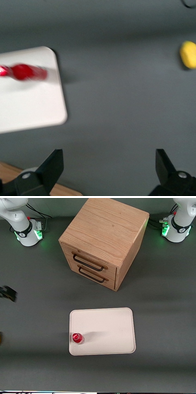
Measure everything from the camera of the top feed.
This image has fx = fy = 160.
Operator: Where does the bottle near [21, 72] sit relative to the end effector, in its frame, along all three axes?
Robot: 236 mm to the left, 87 mm up, 256 mm forward
